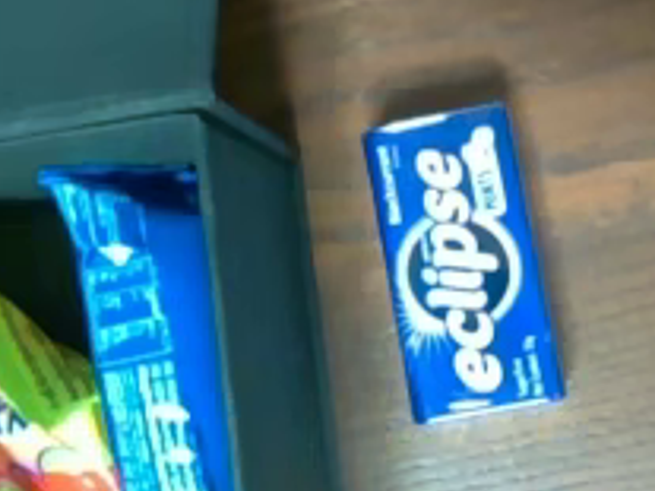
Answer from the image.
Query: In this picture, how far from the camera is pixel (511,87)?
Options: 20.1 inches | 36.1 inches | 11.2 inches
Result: 11.2 inches
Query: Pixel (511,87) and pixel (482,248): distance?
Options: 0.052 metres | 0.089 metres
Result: 0.052 metres
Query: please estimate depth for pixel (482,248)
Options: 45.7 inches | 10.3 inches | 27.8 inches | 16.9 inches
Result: 10.3 inches
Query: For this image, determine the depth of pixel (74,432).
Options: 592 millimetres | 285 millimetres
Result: 285 millimetres
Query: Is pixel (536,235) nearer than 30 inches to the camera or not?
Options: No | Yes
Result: Yes
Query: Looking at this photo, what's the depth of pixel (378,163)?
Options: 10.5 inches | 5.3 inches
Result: 10.5 inches
